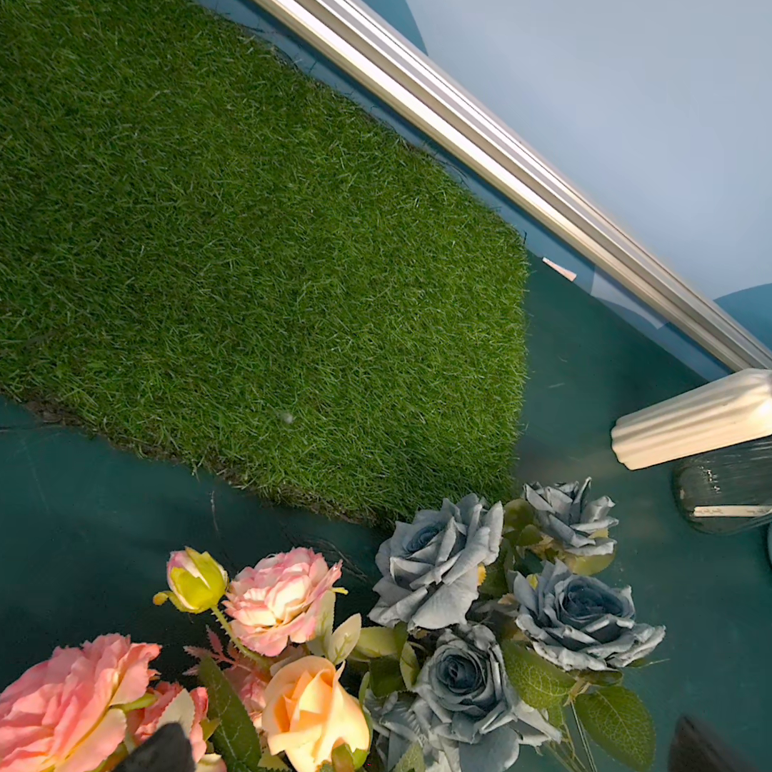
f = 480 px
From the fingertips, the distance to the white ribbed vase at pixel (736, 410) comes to 16.8 inches.
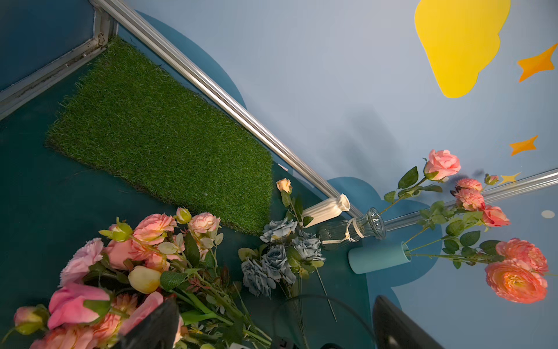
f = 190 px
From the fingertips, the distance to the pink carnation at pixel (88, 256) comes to 9.6 inches.
